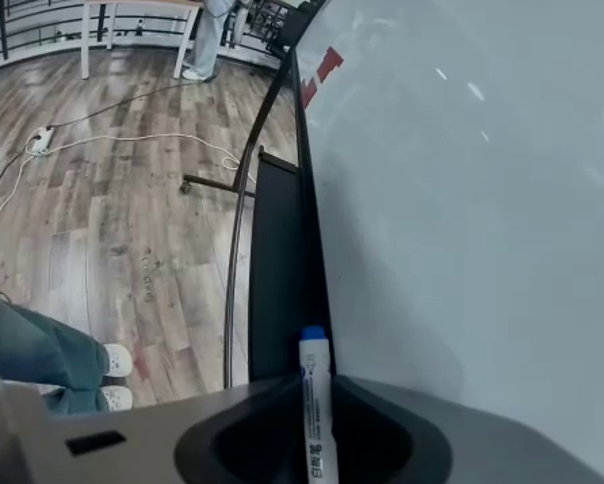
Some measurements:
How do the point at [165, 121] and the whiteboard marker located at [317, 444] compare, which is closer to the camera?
whiteboard marker located at [317, 444]
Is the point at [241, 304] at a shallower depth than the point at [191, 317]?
no
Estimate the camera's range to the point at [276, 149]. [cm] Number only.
182.0
